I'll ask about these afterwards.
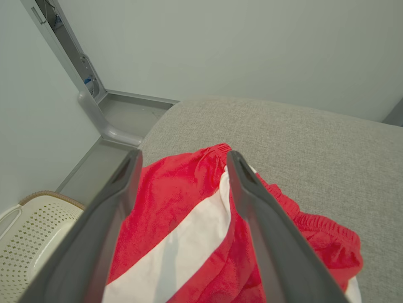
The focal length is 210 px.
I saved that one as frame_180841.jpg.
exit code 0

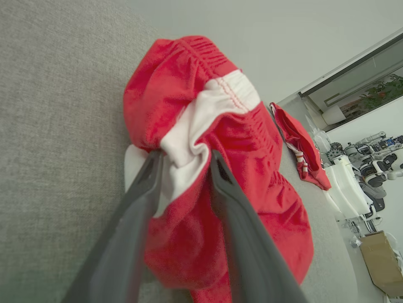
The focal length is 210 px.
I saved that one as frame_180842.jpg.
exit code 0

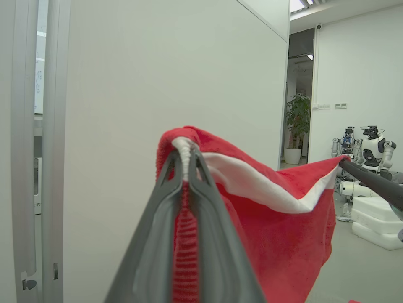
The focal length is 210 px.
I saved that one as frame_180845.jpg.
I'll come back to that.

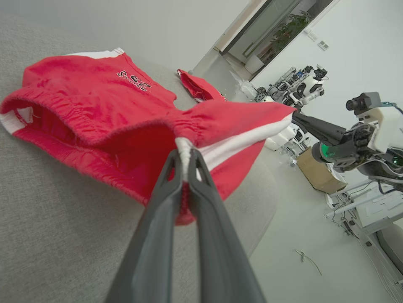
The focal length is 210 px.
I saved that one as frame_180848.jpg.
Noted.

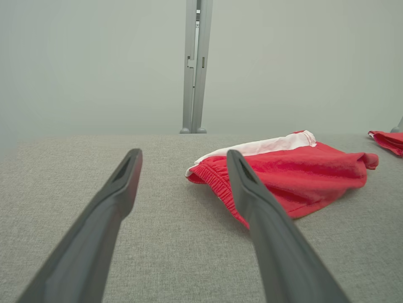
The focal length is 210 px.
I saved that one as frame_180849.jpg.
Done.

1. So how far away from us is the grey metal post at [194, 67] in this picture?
The grey metal post at [194, 67] sits about 69.4 cm away.
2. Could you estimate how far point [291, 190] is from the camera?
Around 26.0 cm.
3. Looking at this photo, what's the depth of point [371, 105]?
Point [371, 105] sits about 90.7 cm away.
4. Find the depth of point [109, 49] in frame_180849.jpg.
60.7 cm.
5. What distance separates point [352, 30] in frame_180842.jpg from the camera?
Roughly 77.1 cm from the viewpoint.
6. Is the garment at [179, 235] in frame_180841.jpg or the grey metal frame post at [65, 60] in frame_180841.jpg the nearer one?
Going with the garment.
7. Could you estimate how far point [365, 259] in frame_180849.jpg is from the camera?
That's 23.8 cm.
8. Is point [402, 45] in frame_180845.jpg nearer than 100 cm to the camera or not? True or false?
False
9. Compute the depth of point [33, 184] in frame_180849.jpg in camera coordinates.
Roughly 28.0 cm from the viewpoint.
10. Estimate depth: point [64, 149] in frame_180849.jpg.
Point [64, 149] in frame_180849.jpg sits about 37.4 cm away.
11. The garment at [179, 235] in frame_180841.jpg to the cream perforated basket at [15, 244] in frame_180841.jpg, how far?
I get 60.3 cm.
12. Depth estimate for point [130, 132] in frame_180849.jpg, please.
Maybe 76.9 cm.
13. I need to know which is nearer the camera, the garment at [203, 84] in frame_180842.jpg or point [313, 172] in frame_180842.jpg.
The garment at [203, 84] in frame_180842.jpg, by the look of it.
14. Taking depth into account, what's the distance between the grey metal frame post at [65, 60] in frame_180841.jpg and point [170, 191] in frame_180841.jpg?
~51.6 cm
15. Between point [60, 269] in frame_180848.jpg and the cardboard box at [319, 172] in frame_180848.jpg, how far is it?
It comes to 277.2 cm.
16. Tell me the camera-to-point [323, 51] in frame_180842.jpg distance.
That's 83.7 cm.
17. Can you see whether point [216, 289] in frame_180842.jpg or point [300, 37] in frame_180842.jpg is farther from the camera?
I think point [300, 37] in frame_180842.jpg.
